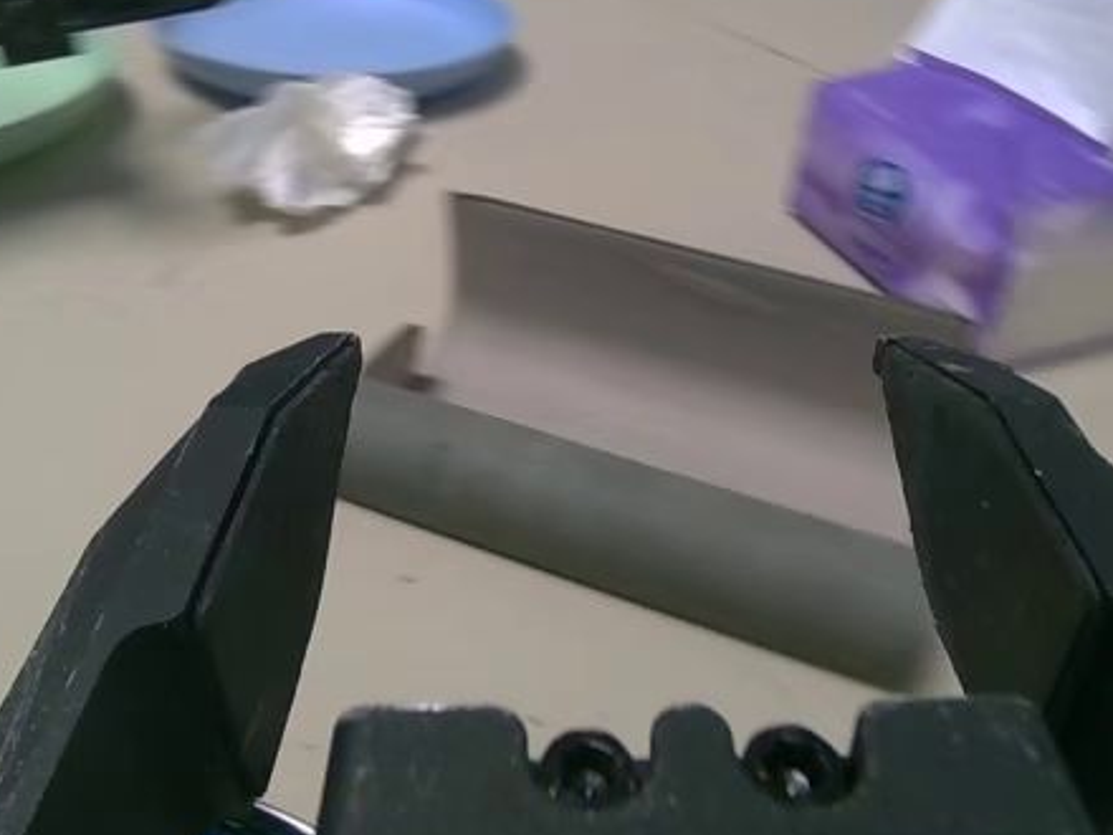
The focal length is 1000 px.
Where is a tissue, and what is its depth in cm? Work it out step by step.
Position in the image: (330, 140)
Endpoints: (210, 157), (414, 136)
Size in the image = √((414 - 210)² + (157 - 136)²) = 205 px
True size ≈ 8.6 cm
Distance from the camera = focal length · true size / size in the image = 1000 · 8.6 / 205 = 42.0 cm
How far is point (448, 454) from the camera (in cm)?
24.4
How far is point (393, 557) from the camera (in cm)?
24.2
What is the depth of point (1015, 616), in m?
0.089
